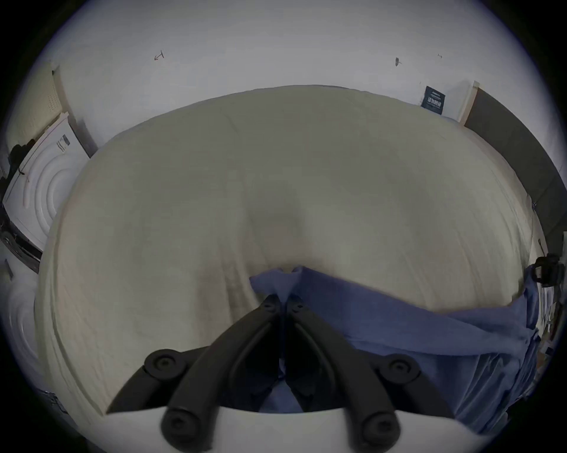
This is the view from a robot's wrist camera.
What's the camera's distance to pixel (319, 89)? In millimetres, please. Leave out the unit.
436

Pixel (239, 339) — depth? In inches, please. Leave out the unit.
2.5

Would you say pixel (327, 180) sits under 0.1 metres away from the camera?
nope

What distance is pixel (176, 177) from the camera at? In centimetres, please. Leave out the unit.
20.7

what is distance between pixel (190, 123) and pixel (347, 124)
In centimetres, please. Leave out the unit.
35.1

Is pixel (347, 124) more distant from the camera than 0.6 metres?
nope

